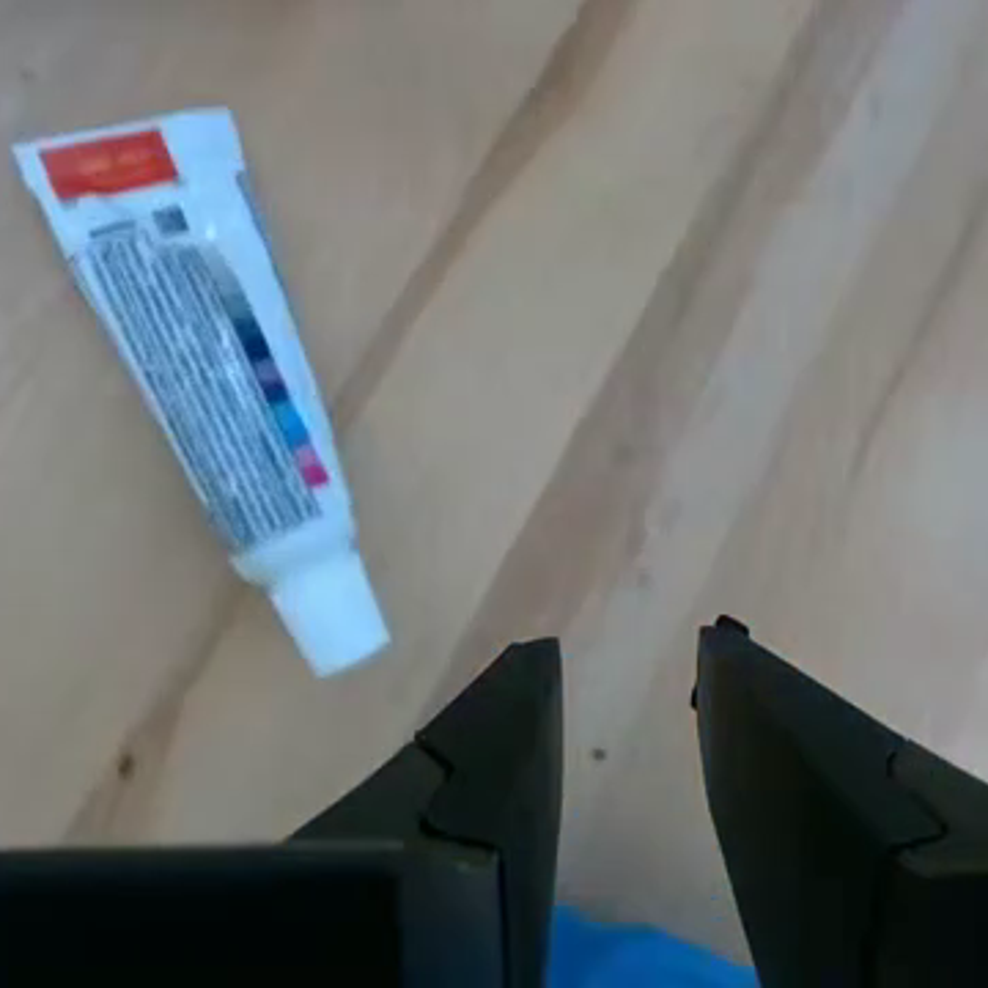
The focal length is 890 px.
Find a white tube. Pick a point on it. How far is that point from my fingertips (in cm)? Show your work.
Where the fingertips would meet: pixel (624, 658), depth ≈ 11.0 cm
White tube: pixel (201, 385), depth ≈ 14.8 cm
Forward = object depth - fingertip depth = 14.8 - 11.0 = 3.8 cm
Right of the fingertips ≈ -6.7 cm
Down from the fingertips ≈ -3.9 cm
Total distance = √(forward² + right² + down²) = √(3.8² + (-6.7)² + (-3.9)²) = 8.6 cm
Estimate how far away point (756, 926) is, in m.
0.085
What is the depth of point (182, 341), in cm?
14.9
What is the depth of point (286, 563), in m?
0.151
